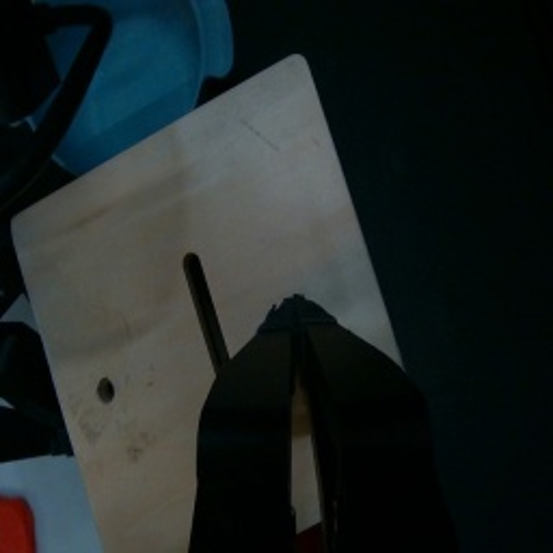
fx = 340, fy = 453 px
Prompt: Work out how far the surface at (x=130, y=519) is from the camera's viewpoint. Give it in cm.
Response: 14.1 cm

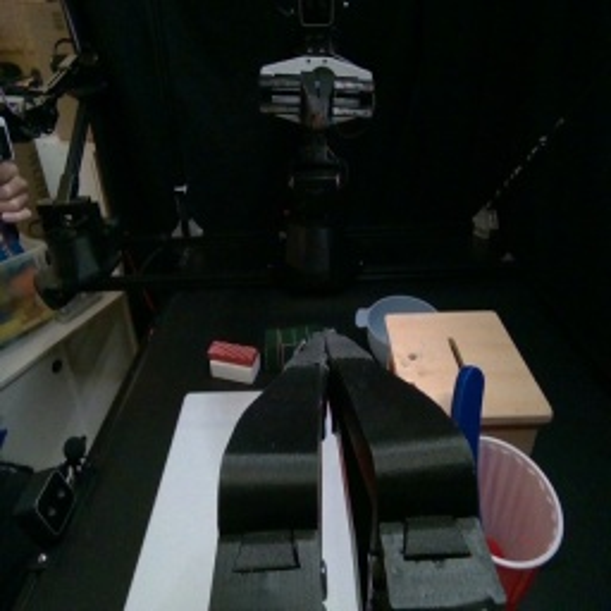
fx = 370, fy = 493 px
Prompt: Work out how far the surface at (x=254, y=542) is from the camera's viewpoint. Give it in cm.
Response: 7.0 cm

